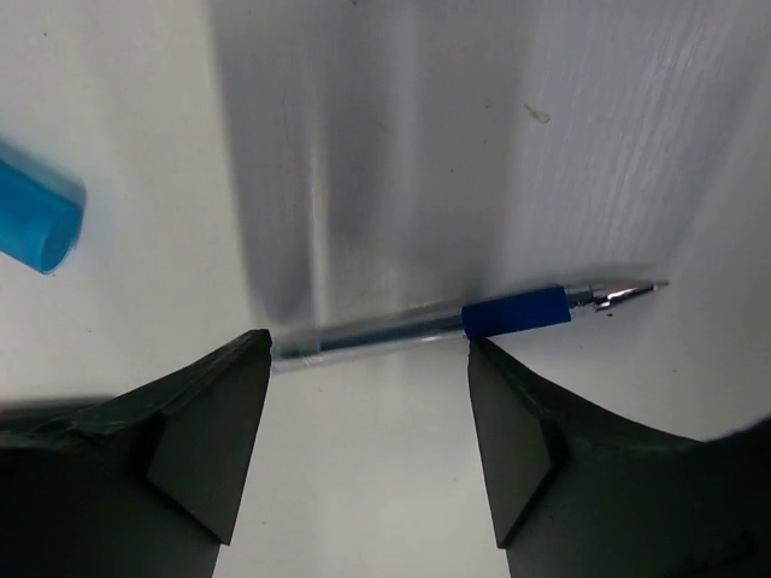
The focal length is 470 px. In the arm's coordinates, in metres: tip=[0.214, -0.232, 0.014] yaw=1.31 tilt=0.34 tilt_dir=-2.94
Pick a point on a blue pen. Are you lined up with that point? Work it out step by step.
Blue pen: pixel (549, 306)
Spot straight below the gripper: (369, 336)
Gap right in the image ≈ 0.052 m
Gap up in the image ≈ 0.021 m
Image right, in the arm's axes = (cos(yaw), sin(yaw)) = (cos(1.31), sin(1.31)) = (0.258, 0.966)
Image up, in the arm's axes = (-sin(yaw), cos(yaw)) = (-0.966, 0.258)
Move = gap right × image right + gap up × image up = 0.052 × (0.258, 0.966) + 0.021 × (-0.966, 0.258) = (-0.007, 0.056) m
Goal = tip + move = (0.214, -0.232) + (-0.007, 0.056) = (0.207, -0.176) m
Length of the move = √((-0.007)² + 0.056²) = 0.056 m
Lined up (within 0.02 m)? 0.056 ≥ 0.02, so no
